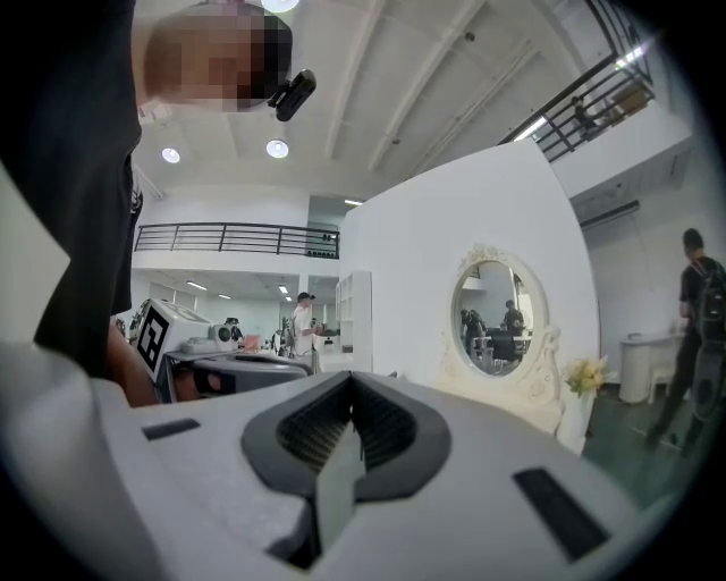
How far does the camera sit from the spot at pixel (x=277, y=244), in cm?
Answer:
390.7 cm
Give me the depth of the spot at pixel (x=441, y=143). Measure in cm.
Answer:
336.9 cm
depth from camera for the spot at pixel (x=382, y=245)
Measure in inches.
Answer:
76.7 in
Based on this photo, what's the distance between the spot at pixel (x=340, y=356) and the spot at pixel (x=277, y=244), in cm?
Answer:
308.1 cm
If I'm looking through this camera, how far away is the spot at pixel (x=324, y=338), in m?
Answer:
3.091 m
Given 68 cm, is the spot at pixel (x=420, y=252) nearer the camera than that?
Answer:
no
